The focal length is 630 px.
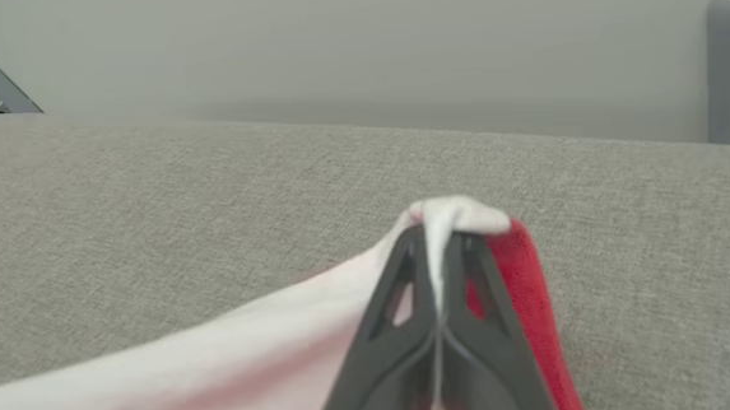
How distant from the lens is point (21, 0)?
0.766m

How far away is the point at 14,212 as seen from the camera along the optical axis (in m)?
0.363

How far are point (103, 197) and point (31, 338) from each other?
8.8 centimetres

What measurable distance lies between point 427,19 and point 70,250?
329 mm

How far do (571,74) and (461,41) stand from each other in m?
0.096

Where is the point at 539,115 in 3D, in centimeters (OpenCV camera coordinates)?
(15.7, -8.0, 54.8)

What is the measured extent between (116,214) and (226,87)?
420mm

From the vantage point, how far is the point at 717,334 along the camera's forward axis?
7.13 inches

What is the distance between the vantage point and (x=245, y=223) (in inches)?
11.38

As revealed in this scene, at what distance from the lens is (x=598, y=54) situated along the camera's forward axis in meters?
0.473

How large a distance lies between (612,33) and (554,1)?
0.165 feet

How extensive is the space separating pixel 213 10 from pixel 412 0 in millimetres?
225

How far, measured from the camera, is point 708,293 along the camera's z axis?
0.618 feet

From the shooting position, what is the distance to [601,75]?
48.6cm

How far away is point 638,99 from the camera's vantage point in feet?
1.607

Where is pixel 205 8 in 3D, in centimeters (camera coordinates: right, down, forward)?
(-15.8, -19.7, 63.2)

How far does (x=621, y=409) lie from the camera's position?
6.95 inches

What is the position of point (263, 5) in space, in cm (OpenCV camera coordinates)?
(-9.6, -19.0, 59.6)

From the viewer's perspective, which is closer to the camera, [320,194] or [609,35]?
[320,194]
